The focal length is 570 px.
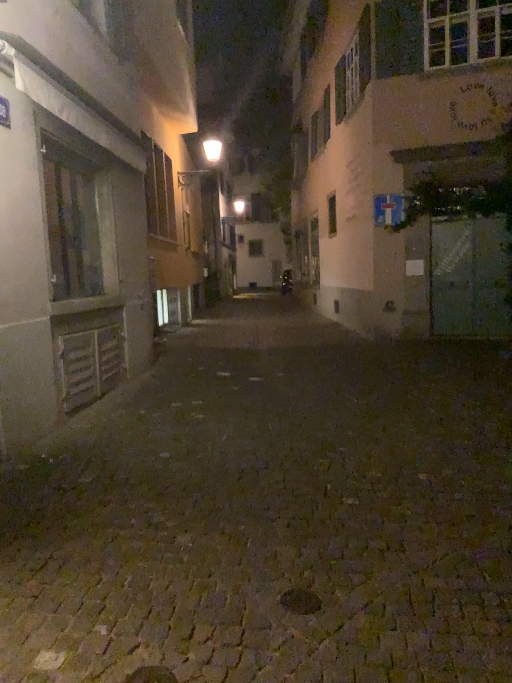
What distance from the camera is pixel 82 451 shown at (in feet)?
14.5

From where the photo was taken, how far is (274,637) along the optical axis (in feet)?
7.50

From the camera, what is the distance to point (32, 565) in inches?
109

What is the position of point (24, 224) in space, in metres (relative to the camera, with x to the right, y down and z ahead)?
(-1.86, -0.88, 4.59)

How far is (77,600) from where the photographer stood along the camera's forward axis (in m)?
2.48

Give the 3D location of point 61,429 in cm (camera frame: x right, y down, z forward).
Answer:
(-168, 83, 496)

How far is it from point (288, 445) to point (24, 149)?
3.22 m

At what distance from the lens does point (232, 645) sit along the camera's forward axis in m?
2.23

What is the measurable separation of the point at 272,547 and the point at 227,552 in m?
0.24

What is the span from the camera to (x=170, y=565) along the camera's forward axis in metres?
2.79

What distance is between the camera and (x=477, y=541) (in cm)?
308

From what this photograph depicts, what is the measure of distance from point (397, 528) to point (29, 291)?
331cm

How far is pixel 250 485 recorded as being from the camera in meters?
3.80

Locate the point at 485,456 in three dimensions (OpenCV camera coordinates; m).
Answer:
(1.74, 0.92, 4.31)

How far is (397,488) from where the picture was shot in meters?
3.77

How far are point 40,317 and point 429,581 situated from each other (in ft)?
11.5

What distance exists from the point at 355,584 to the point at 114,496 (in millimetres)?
1639
